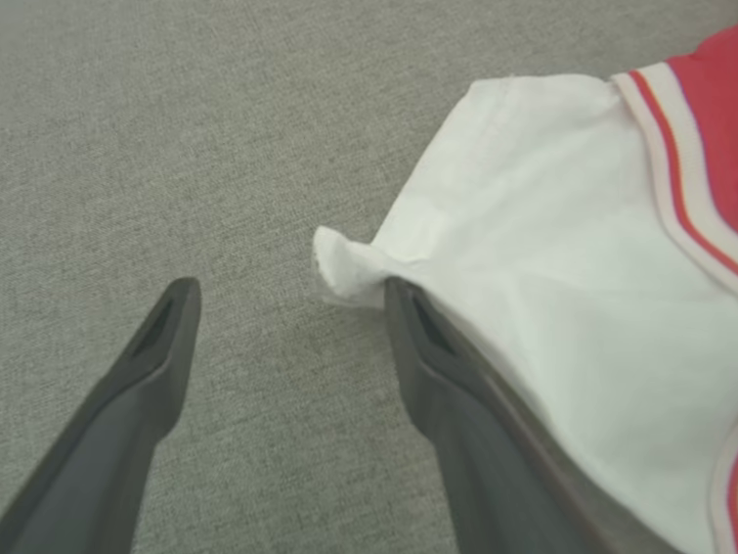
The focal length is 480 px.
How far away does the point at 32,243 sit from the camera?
0.158 metres

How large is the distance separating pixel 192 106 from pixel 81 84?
6.0 cm

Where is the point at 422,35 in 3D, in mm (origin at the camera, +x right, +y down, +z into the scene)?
(21, -97, 195)

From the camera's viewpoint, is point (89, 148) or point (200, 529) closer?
point (200, 529)

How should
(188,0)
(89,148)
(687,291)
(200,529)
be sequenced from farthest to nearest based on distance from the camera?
(188,0) > (89,148) > (687,291) > (200,529)

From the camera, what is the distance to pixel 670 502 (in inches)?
5.11

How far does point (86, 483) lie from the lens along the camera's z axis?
0.057m

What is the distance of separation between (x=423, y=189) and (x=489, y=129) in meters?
0.030

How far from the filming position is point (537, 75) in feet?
0.603

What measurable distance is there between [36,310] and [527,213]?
0.166 metres

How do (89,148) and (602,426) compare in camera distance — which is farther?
(89,148)

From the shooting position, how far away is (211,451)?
13.2cm

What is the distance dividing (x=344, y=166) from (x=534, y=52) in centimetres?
8.5

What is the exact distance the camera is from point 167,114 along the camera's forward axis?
18.2 cm

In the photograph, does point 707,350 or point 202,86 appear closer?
point 707,350

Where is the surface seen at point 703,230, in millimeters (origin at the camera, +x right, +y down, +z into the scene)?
(92, -13, 150)

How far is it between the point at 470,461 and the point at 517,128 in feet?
0.410

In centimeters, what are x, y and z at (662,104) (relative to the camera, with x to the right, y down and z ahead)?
(8.9, -5.4, 16.2)

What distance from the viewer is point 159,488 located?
128 millimetres

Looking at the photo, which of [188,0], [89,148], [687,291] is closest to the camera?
[687,291]

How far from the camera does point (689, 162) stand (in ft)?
0.516

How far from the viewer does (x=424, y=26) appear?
0.197m

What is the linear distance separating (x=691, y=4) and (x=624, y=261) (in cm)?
12.0
